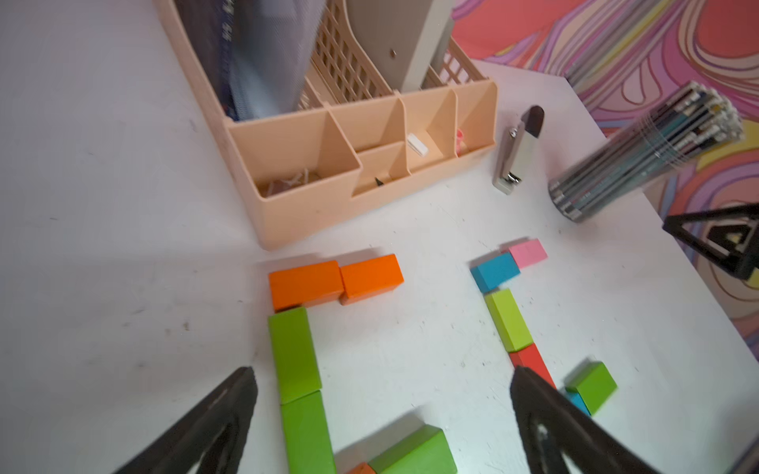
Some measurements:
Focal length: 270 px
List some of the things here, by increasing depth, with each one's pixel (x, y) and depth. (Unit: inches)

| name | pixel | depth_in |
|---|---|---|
| green block | [309, 450] | 7.0 |
| green block | [295, 360] | 7.7 |
| green block | [426, 450] | 7.9 |
| orange block | [311, 285] | 8.8 |
| orange block | [361, 281] | 9.4 |
| green block | [515, 336] | 11.3 |
| green block | [594, 384] | 11.5 |
| blue block | [488, 275] | 12.1 |
| white eraser | [413, 142] | 12.9 |
| pencil holder | [653, 162] | 13.0 |
| beige plastic desk organizer | [427, 154] | 13.1 |
| pink block | [525, 254] | 13.3 |
| stapler | [518, 143] | 15.7 |

